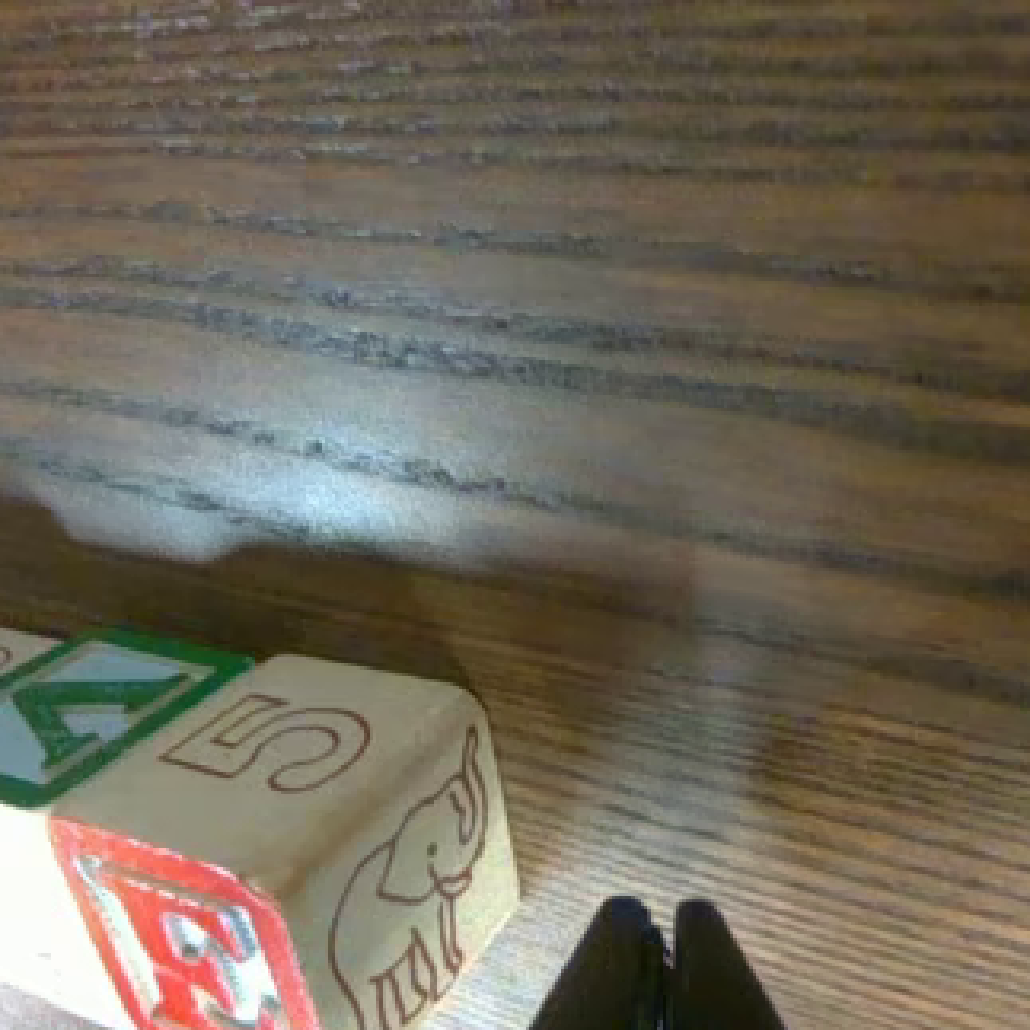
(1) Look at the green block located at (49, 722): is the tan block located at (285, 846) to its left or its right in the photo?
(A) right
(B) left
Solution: (A)
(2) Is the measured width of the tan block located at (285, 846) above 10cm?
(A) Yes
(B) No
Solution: (B)
